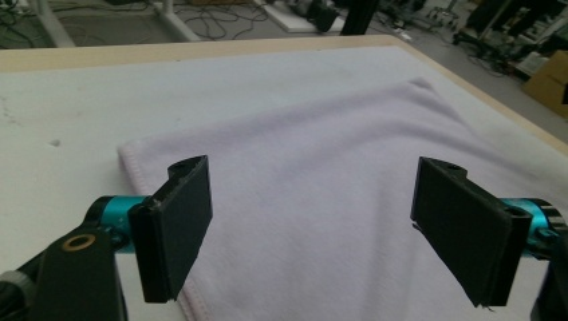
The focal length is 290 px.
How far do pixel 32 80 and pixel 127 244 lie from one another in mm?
241

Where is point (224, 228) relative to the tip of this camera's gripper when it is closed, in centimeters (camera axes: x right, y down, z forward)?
(-4.7, 3.5, 7.0)

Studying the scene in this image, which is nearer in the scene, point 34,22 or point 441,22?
point 34,22

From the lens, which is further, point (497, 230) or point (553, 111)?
point (553, 111)

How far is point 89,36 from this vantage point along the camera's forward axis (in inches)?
56.18

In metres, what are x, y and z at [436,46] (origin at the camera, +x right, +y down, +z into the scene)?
(1.478, -1.115, 2.814)

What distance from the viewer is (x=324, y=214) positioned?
0.690 ft

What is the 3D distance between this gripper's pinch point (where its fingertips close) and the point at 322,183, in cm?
12.0

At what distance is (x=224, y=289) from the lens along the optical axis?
15.7 centimetres

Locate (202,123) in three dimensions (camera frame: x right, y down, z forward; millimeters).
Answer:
(-69, -31, 246)

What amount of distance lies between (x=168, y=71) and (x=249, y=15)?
215.6 cm

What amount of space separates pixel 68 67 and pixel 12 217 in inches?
6.91

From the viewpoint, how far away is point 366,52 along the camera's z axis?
1.500ft

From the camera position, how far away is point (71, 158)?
0.624 ft

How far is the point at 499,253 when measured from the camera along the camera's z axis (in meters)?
0.066

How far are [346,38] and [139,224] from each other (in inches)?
21.22

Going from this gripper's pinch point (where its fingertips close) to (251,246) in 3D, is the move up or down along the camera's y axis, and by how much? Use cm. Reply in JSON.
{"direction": "down", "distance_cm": 4.6}

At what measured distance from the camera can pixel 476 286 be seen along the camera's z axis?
0.072 meters

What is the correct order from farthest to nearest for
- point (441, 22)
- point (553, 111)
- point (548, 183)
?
point (441, 22), point (553, 111), point (548, 183)

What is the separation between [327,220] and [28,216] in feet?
0.586

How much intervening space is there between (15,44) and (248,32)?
1.210m

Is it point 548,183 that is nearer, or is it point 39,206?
point 39,206

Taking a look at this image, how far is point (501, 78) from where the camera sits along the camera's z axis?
8.623ft

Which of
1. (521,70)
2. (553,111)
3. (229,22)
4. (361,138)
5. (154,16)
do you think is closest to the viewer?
(361,138)

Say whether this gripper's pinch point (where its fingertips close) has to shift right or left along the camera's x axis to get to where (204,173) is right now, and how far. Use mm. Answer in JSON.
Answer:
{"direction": "left", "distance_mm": 36}

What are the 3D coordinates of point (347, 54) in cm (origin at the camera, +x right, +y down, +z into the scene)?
(9.4, -15.8, 43.2)

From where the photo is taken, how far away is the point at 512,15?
120.87 inches
